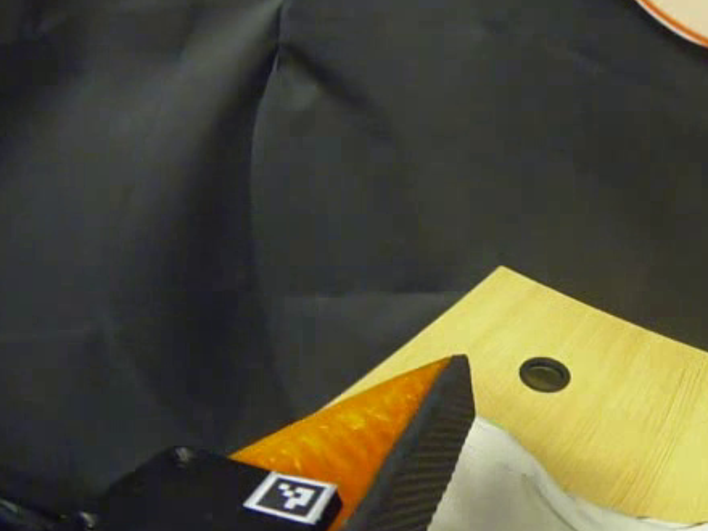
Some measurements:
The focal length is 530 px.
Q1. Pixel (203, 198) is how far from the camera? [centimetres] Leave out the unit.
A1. 55.2

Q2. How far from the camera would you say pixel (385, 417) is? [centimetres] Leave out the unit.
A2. 13.1

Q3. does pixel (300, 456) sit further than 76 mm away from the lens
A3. Yes

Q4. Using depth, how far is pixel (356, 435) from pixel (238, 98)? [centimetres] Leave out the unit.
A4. 45.9

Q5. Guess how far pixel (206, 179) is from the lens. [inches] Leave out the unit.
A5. 21.3

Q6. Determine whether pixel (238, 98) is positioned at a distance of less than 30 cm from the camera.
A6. No

